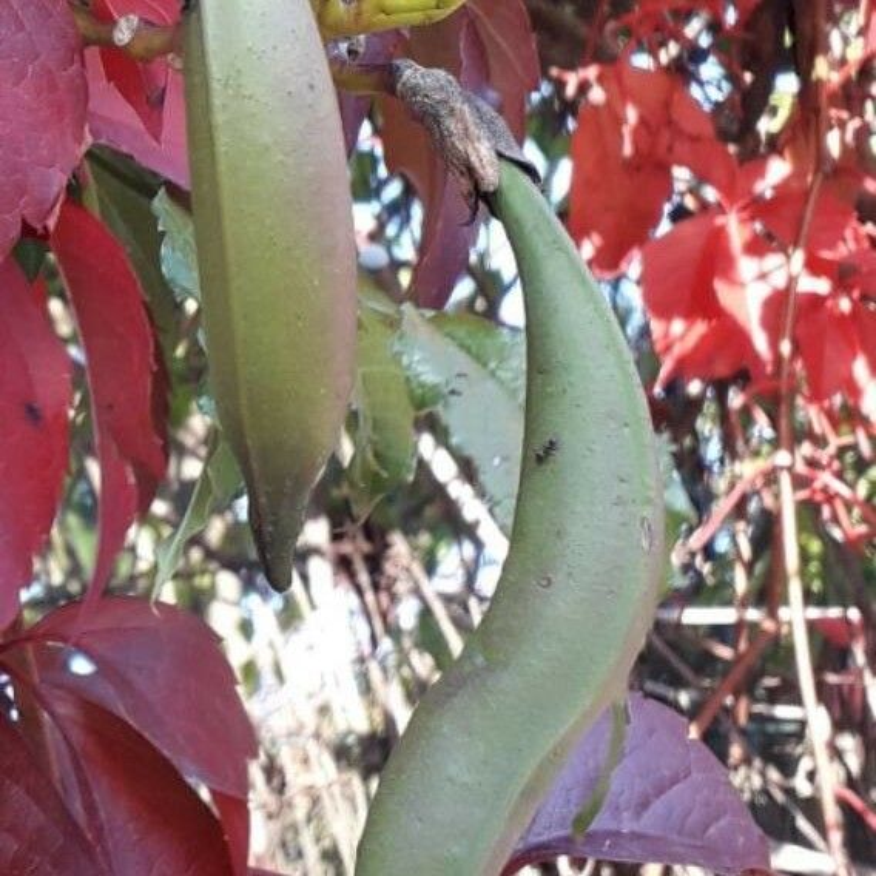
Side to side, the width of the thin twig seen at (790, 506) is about 3 millimetres.
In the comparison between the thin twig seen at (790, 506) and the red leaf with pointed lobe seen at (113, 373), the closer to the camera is the red leaf with pointed lobe.
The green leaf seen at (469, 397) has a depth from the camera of 399 millimetres.
